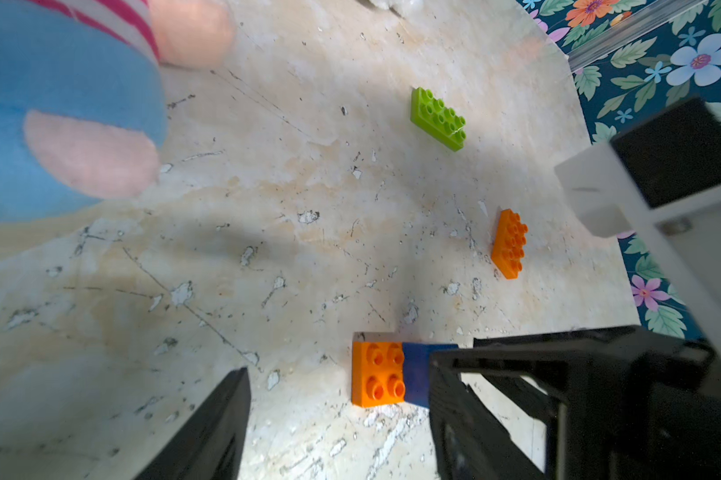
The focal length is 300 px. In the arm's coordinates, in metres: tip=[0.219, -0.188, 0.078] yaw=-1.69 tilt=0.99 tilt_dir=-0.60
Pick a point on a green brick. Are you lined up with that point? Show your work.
Green brick: pixel (438, 119)
Where the gripper would land if lowered vertically: (263, 367)
Error right in the image ≈ 0.137 m
Error up in the image ≈ 0.185 m
Image right, in the arm's axes = (cos(yaw), sin(yaw)) = (cos(-1.69), sin(-1.69)) = (-0.119, -0.993)
Image up, in the arm's axes = (-sin(yaw), cos(yaw)) = (0.993, -0.119)
Move = error right × image right + error up × image up = 0.137 × (-0.119, -0.993) + 0.185 × (0.993, -0.119) = (0.167, -0.158) m
Target = tip + move = (0.219, -0.188) + (0.167, -0.158) = (0.386, -0.346) m
Distance to move = √(0.167² + (-0.158)²) = 0.230 m
Lined up (within 0.02 m)? 0.230 ≥ 0.02, so no
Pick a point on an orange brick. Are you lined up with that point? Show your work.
Orange brick: pixel (508, 242)
Where the gripper would land if lowered vertically: (263, 367)
Error right in the image ≈ 0.236 m
Error up in the image ≈ 0.095 m
Image right, in the arm's axes = (cos(yaw), sin(yaw)) = (cos(-1.69), sin(-1.69)) = (-0.119, -0.993)
Image up, in the arm's axes = (-sin(yaw), cos(yaw)) = (0.993, -0.119)
Move = error right × image right + error up × image up = 0.236 × (-0.119, -0.993) + 0.095 × (0.993, -0.119) = (0.066, -0.246) m
Target = tip + move = (0.219, -0.188) + (0.066, -0.246) = (0.285, -0.434) m
Distance to move = √(0.066² + (-0.246)²) = 0.255 m
Lined up (within 0.02 m)? 0.255 ≥ 0.02, so no
